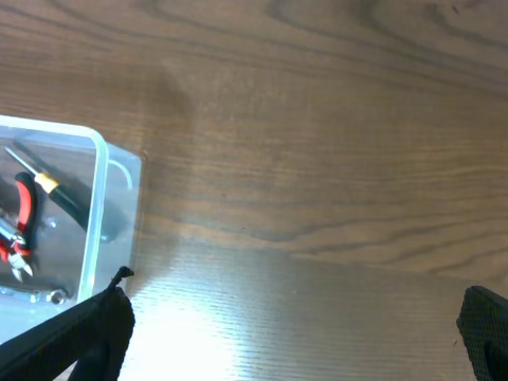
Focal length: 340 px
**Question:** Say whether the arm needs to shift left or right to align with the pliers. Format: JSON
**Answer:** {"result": "left"}

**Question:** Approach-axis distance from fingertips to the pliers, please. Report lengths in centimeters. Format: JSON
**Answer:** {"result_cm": 20.9}

